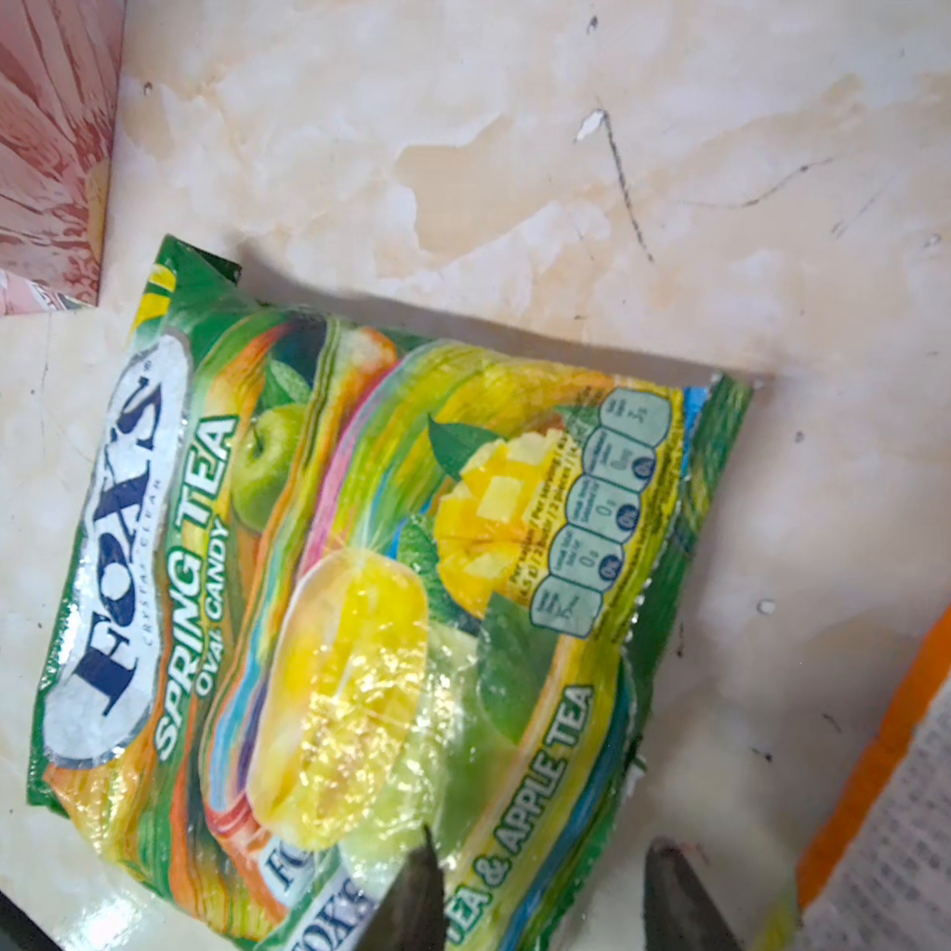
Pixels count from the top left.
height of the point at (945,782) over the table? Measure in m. 0.025
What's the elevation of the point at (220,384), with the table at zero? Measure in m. 0.030
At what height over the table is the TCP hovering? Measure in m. 0.034
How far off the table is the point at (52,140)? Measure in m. 0.019
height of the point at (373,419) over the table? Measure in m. 0.029
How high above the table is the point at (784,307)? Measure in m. 0.000
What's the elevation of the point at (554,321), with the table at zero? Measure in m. 0.000
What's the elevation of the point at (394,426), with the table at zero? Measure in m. 0.029
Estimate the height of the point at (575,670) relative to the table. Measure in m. 0.025
